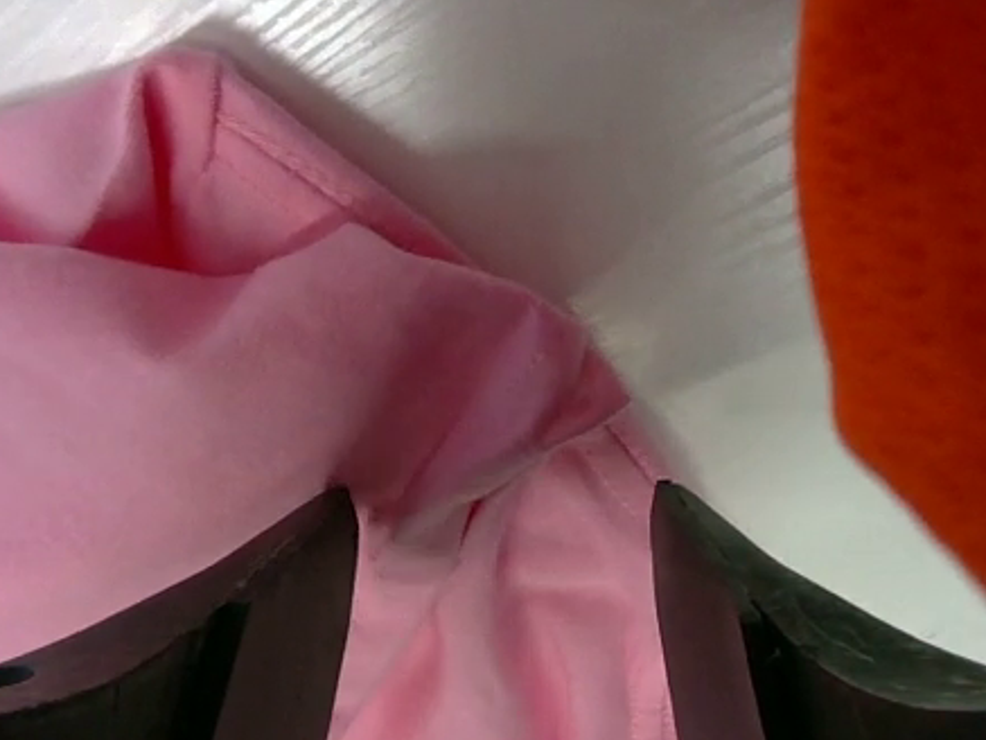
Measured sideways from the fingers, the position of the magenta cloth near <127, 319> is 5.9 centimetres left.
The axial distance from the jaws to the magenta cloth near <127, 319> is 1.8 centimetres.
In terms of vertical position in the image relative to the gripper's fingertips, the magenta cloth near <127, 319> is further up.
